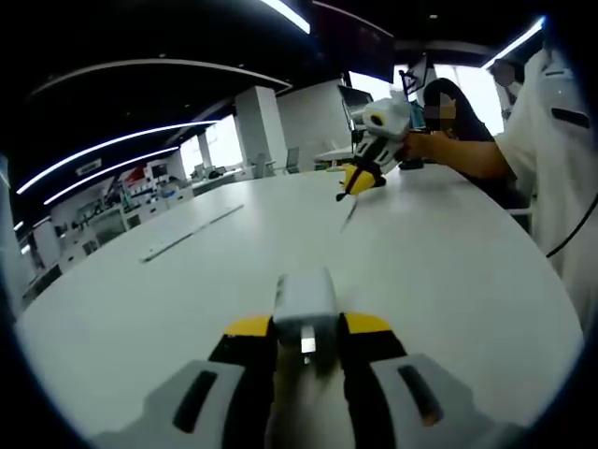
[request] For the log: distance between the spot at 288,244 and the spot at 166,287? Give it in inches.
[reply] 6.7 inches
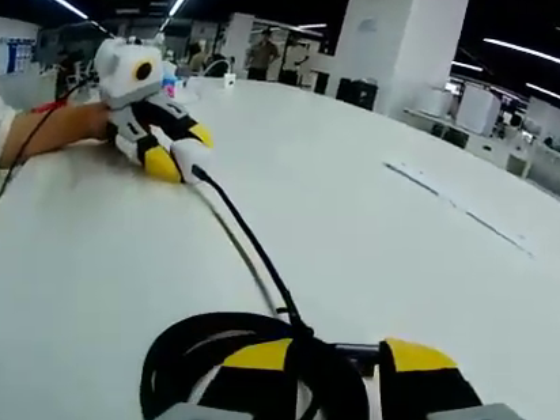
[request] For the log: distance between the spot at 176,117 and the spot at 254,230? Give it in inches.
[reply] 7.2 inches
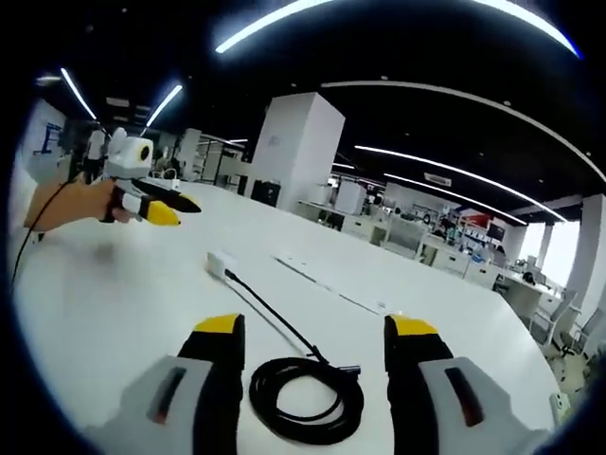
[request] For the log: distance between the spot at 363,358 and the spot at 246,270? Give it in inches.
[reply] 10.1 inches
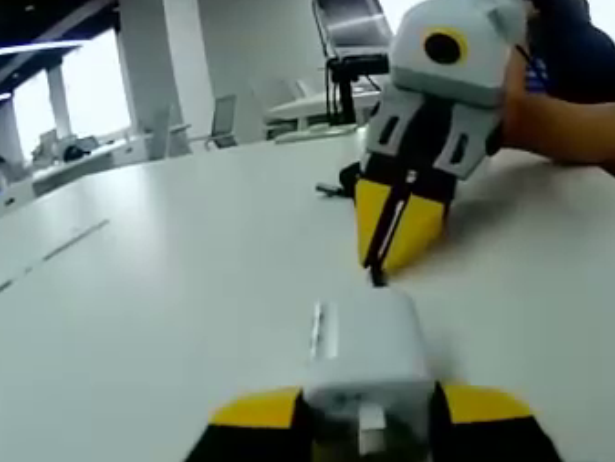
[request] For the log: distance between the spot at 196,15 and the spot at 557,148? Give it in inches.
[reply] 186.6 inches
